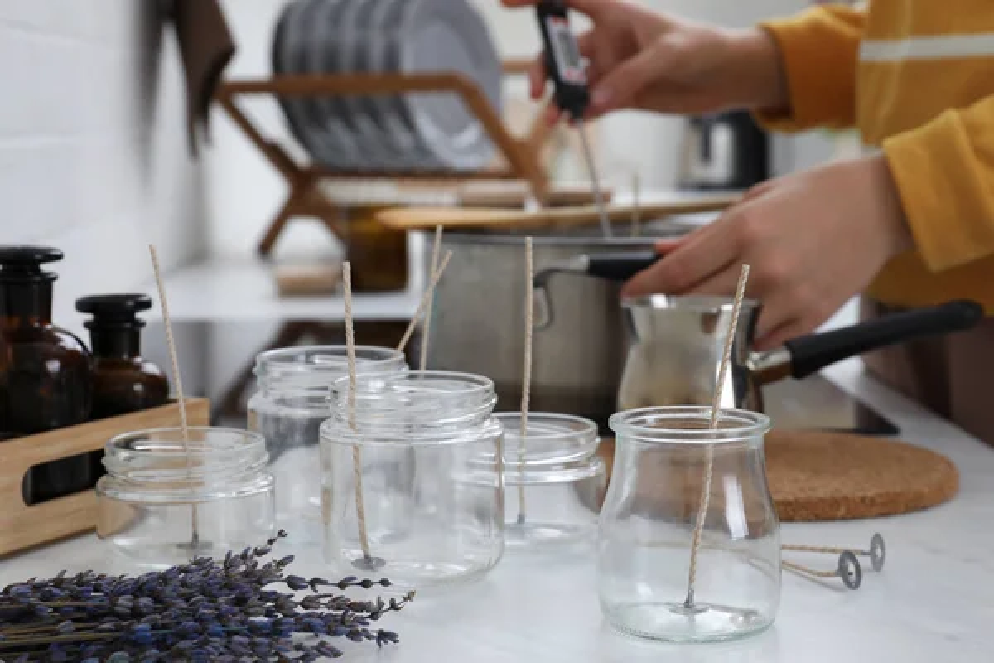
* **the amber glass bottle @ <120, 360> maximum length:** 91 mm.
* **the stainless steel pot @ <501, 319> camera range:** 1253 mm.
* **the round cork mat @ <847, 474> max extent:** 188 mm.
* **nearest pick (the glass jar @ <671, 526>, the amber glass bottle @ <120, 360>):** The glass jar.
